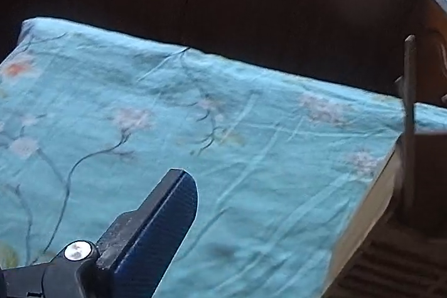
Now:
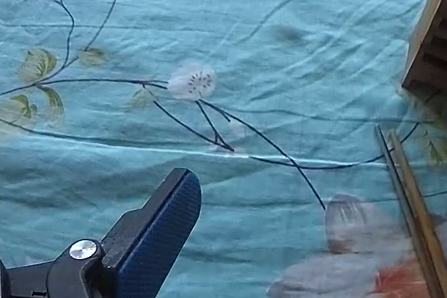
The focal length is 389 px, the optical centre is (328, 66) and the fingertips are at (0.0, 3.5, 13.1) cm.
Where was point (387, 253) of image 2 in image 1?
out of view
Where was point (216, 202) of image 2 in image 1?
out of view
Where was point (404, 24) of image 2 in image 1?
[328, 232]
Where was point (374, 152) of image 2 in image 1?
out of view
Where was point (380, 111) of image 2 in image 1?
out of view
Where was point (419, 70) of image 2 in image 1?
[336, 291]
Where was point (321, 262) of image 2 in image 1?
out of view
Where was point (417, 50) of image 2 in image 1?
[336, 275]
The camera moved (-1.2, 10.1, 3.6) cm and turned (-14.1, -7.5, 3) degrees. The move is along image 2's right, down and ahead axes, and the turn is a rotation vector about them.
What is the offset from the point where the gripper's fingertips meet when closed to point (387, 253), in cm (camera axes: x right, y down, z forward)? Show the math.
In image 1: out of view, so can't triangulate
Depth ≈ 18.2 cm
Right of the camera ≈ 3.0 cm
Down from the camera ≈ 9.6 cm
From the fingertips = (right, down, depth) - fingertips = (3.0, 9.6, 18.2) - (0.0, 3.5, 13.1) = (3.0, 6.1, 5.1) cm
Is that point where the fingertips would close? no
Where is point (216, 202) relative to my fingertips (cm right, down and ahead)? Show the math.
In image 1: out of view, so can't triangulate
Depth ≈ 18.0 cm
Right of the camera ≈ -5.6 cm
Down from the camera ≈ 6.8 cm
From the fingertips = (right, down, depth) - fingertips = (-5.6, 6.8, 18.0) - (0.0, 3.5, 13.1) = (-5.6, 3.3, 4.9) cm
Is that point where the fingertips would close? no
